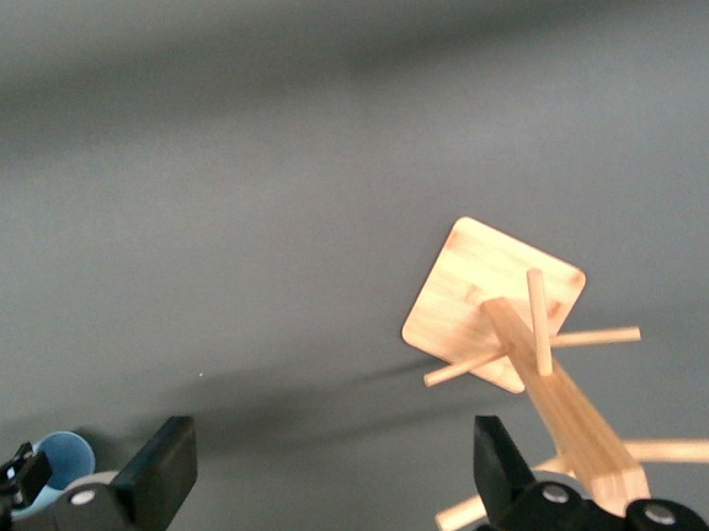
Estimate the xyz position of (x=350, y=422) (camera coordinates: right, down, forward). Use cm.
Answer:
(-0.5, 19.7, 59.7)

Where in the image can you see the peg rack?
[513,325]

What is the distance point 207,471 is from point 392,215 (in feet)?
1.36

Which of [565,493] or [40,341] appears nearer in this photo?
[565,493]

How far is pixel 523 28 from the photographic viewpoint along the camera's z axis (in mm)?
505

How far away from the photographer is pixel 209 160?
562mm

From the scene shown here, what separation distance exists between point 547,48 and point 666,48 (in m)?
0.12

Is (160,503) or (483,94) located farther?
(483,94)

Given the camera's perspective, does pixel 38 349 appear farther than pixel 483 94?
Yes

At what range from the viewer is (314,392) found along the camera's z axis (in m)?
0.59

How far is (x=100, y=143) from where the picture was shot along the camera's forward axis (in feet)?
1.88

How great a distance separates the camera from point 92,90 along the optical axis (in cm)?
56.3

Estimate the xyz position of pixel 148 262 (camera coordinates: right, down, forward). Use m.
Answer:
(-0.256, -0.004, 0.590)

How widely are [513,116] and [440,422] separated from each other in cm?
37.0

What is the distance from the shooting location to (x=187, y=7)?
1.764 ft

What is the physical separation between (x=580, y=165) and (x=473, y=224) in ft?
0.44

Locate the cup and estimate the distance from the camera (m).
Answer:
(58, 466), 0.610 m

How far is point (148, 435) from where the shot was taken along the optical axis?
0.63 metres

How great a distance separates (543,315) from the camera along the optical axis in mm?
305
